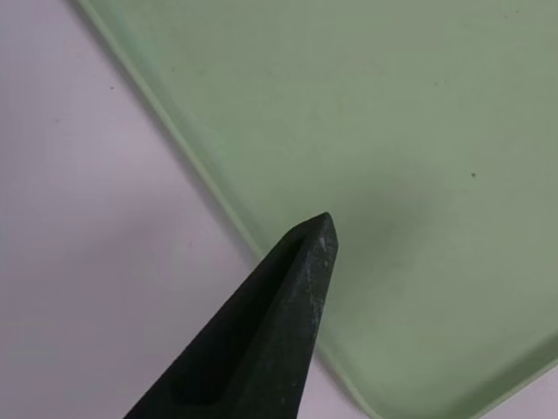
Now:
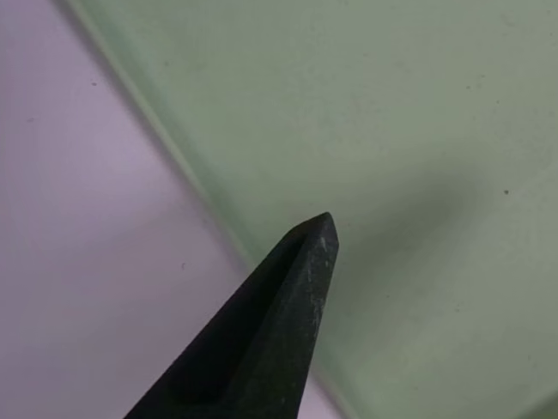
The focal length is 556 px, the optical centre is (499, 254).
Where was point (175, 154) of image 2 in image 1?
[182, 149]
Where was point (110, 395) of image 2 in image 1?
[128, 362]
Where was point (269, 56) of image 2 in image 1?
[262, 63]
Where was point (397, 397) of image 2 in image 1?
[382, 360]
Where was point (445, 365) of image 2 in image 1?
[423, 331]
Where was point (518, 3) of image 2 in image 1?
[476, 12]
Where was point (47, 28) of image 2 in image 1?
[70, 44]
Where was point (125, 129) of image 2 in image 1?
[138, 128]
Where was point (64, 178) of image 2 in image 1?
[86, 172]
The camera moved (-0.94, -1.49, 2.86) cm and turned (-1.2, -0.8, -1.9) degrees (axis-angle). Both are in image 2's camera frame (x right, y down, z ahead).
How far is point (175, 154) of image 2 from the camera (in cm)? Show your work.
In image 1: (182, 149)
Lens distortion: small
Without the rotation = (182, 149) rotated by (1.2, 0.8, 1.9) degrees = (195, 127)
Parallax in y = 127 - 154 = -27 px
Pixels from centre = 127 - 254 = -127 px
Depth = (focal length · move down - pixels from centre · move ahead) / parallax = (556 · (-1.49) - (-127) · 2.86) / (-27) = (-828.44 - (-363.22)) / (-27) = -465.22 / (-27) = 17.2 cm
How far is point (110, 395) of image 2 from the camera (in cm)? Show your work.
In image 1: (128, 362)
Lens distortion: too large to triangulate
Depth by eye ≈ 18.5 cm
